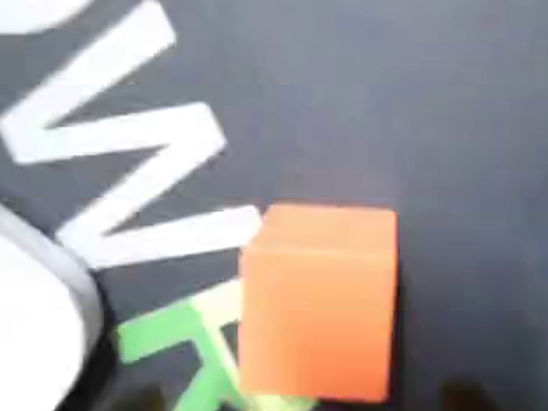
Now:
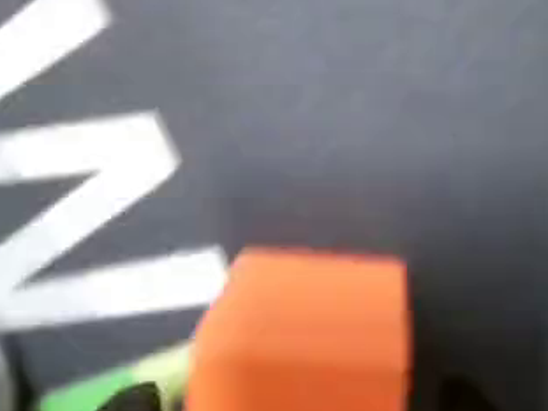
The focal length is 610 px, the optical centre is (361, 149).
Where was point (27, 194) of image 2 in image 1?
[115, 163]
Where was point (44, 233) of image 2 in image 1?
[126, 194]
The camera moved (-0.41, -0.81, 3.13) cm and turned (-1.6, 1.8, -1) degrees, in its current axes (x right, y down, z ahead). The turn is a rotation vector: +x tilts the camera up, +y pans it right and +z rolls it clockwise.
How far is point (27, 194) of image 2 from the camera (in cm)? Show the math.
Match in image 1: (115, 163)
Lens distortion: small
Without the rotation = (115, 163) rotated by (1.6, -1.8, 1) degrees = (92, 142)
Shift in x = 92 − 27 = 65 px
Pixels from centre = 92 − 361 = -269 px
Depth = (focal length × move right − pixels from centre × move ahead) / shift = (610 × (-0.41) − (-269) × 3.13) / 65 = (-250.1 − (-841.97)) / 65 = 591.87 / 65 = 9.1 cm
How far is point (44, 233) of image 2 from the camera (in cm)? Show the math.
Match in image 1: (126, 194)
Lens distortion: small
Without the rotation = (126, 194) rotated by (1.6, -1.8, 1) degrees = (103, 173)
Shift in y = 173 − 233 = -60 px
Pixels from centre = 173 − 149 = 24 px
Depth = (focal length × move down − pixels from centre × move ahead) / shift = (610 × (-0.81) − 24 × 3.13) / (-60) = (-494.1 − 75.12) / (-60) = -569.22 / (-60) = 9.5 cm
